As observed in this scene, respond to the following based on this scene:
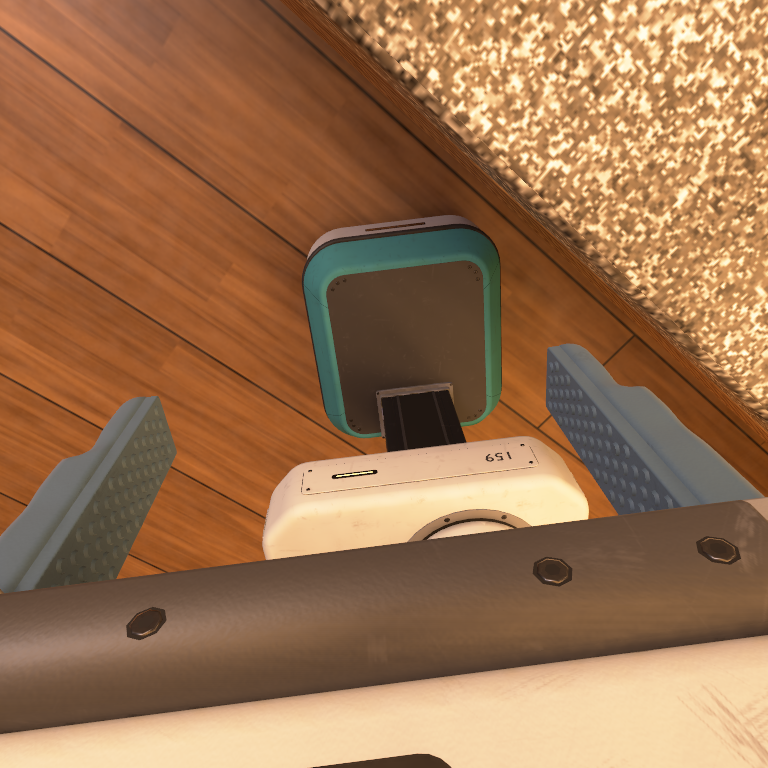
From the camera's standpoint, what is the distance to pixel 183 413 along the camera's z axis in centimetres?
162.1

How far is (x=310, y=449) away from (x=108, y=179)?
35.13 inches

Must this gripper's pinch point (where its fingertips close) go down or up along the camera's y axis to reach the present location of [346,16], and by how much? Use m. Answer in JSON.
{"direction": "up", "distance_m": 0.220}

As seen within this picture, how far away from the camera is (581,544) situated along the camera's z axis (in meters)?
0.072

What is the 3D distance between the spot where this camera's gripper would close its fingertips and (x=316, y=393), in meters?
1.464

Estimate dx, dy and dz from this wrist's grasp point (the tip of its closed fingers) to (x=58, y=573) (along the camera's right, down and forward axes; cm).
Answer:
(-5.2, 3.0, -6.2)

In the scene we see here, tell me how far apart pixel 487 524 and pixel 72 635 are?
0.533 m

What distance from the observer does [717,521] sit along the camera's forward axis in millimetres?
74

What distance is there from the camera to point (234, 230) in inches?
54.95

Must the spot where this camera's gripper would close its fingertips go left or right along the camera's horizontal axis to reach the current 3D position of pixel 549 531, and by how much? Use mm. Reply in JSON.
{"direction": "right", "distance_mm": 30}

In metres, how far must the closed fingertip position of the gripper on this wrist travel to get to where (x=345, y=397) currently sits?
1.160

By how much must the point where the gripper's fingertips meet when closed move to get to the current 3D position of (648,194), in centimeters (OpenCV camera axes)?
(18.8, -13.4, 21.7)

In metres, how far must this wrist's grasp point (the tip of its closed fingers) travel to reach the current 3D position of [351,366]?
1.124

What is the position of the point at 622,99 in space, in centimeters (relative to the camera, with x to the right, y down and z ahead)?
(15.1, -18.0, 35.3)

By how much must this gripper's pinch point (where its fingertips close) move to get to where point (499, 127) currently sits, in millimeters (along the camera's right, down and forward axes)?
(81, -169, 193)

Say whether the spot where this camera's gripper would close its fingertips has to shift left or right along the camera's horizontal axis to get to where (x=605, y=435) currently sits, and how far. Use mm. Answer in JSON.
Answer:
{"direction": "right", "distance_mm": 57}

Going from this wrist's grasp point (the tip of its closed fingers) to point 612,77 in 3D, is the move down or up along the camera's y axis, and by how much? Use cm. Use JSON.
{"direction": "up", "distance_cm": 19.5}

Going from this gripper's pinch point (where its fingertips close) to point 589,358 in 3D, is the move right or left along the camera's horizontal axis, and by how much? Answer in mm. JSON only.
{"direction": "right", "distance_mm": 62}

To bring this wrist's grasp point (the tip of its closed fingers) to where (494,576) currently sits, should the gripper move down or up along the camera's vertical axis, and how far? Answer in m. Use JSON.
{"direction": "down", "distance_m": 0.019}

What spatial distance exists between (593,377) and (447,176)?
4.367 feet
